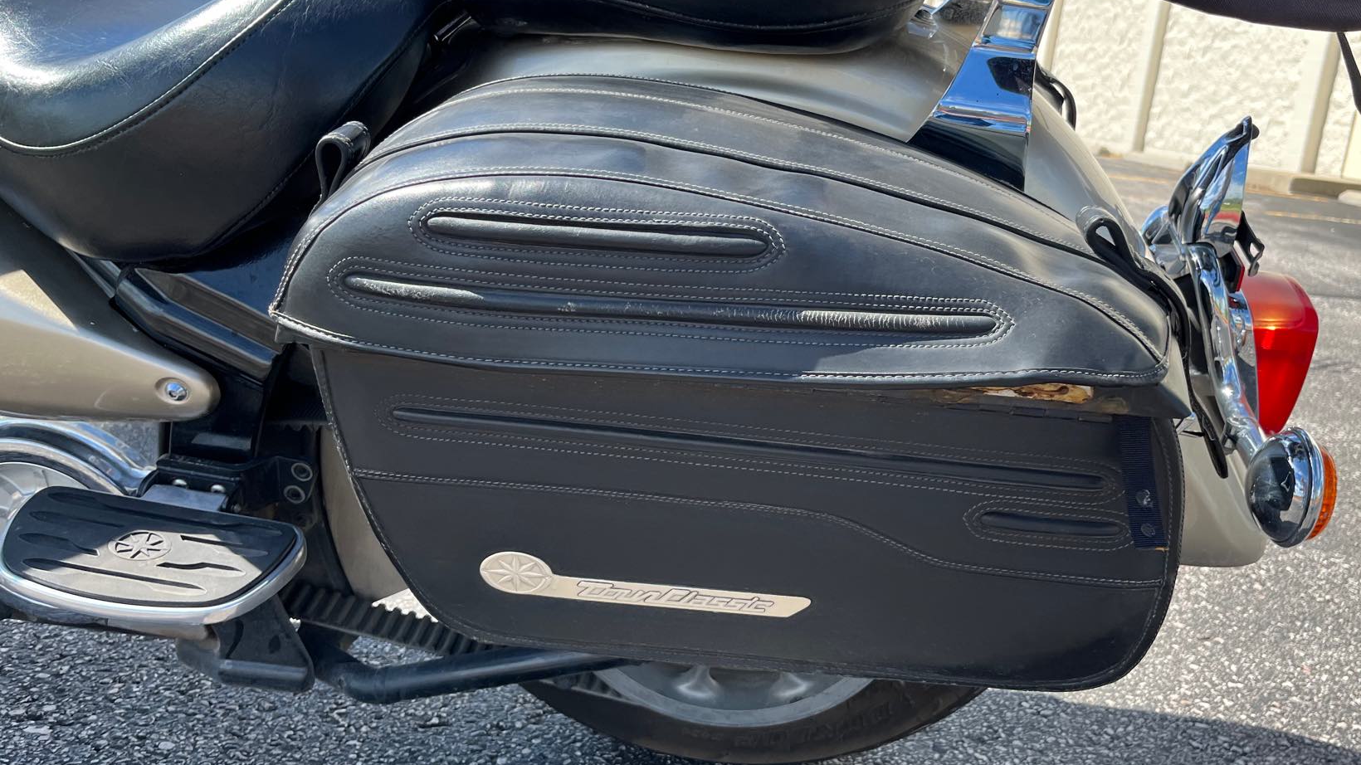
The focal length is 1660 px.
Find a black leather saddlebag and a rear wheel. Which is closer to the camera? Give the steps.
Black leather saddlebag: at (739, 390), depth ≈ 91.4 cm
Rear wheel: at (748, 710), depth ≈ 129.1 cm
Depths: 91.4 < 129.1
Answer: black leather saddlebag
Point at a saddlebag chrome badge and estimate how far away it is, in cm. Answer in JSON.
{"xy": [637, 594], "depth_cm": 98.0}
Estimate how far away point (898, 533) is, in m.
0.947
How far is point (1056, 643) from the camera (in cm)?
97.7
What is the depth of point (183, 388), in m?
1.081
